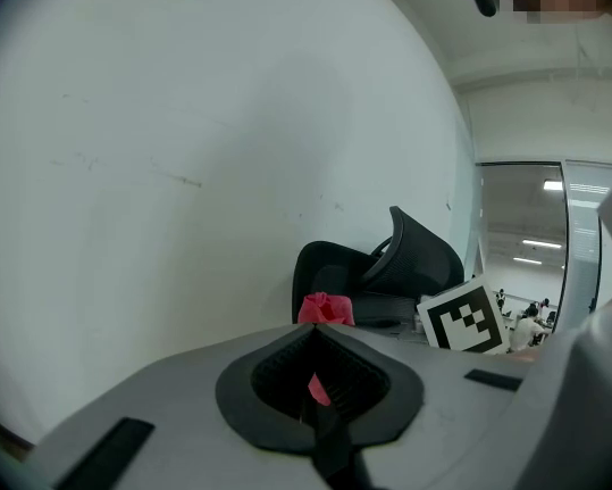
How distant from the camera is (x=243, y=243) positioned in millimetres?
263

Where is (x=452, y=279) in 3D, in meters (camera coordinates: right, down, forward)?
(0.379, 0.092, 0.358)

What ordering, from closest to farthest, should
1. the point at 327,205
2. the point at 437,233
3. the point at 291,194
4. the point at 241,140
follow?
the point at 241,140
the point at 291,194
the point at 327,205
the point at 437,233

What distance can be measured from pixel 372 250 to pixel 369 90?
0.467 metres

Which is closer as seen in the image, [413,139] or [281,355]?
[281,355]

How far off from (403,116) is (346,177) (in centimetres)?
41.9

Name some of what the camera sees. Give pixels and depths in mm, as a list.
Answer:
- cloth [325, 308]: 204 mm

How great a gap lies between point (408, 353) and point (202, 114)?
0.352m

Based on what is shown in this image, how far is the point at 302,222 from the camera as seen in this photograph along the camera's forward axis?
0.315 meters

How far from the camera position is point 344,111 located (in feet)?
1.109

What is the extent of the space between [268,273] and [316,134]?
0.285 meters

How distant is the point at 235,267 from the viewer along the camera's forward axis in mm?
259

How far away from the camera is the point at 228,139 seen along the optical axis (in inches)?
9.04

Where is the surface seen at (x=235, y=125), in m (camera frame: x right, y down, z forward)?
(-0.115, -0.190, 0.230)

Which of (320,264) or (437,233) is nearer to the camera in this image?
(320,264)

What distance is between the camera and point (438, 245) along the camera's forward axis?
367 millimetres

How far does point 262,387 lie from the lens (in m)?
0.064

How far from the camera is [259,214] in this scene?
0.892 ft
